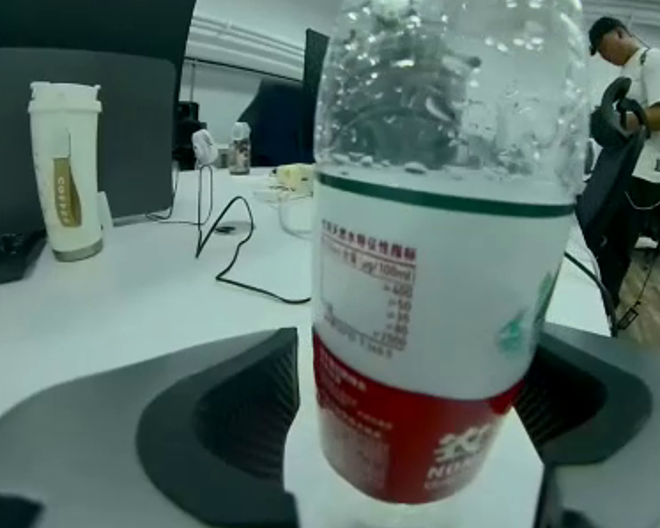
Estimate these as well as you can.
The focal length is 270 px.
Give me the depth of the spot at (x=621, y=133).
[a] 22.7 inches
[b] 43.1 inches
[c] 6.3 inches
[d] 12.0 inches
[d] 12.0 inches
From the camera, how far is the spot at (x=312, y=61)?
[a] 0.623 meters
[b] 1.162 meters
[a] 0.623 meters
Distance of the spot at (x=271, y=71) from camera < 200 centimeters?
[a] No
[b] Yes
[a] No
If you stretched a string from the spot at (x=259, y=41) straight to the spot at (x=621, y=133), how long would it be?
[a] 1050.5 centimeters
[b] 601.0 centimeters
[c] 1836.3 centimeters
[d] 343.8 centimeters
[d] 343.8 centimeters
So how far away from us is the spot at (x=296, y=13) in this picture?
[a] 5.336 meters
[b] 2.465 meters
[b] 2.465 meters
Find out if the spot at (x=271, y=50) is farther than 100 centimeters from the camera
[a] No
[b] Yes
[b] Yes
